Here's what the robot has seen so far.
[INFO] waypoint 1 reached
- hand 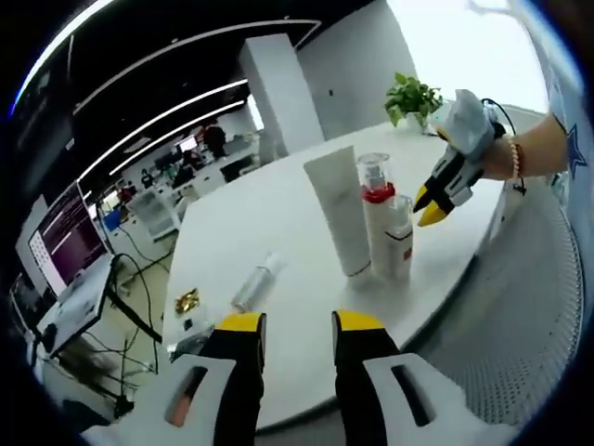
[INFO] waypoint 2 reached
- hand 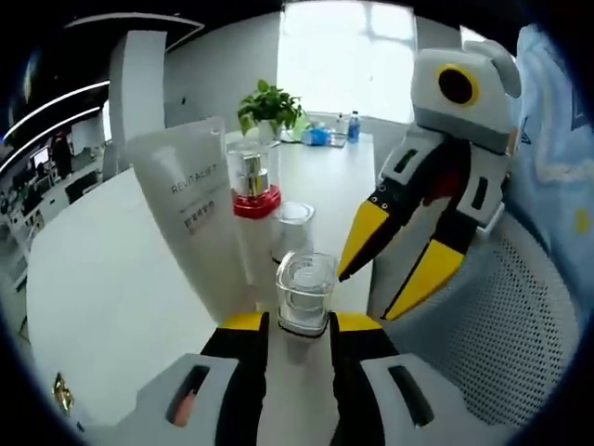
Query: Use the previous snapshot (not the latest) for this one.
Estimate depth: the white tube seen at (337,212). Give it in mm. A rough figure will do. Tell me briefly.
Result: Maybe 203 mm.
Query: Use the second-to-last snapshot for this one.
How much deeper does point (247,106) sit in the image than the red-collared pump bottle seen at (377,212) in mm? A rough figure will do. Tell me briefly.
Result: Close to 4195 mm.
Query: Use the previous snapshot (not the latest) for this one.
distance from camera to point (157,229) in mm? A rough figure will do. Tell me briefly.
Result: It's roughly 1695 mm from the lens.
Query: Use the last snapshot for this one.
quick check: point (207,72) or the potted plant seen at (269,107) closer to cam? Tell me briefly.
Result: The potted plant seen at (269,107).
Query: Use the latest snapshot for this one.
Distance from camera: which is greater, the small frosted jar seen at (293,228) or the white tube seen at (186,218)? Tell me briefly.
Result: The small frosted jar is deeper.
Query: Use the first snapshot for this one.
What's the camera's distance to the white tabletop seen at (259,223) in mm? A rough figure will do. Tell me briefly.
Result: Approximately 533 mm.
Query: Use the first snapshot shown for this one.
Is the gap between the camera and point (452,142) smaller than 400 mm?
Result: yes
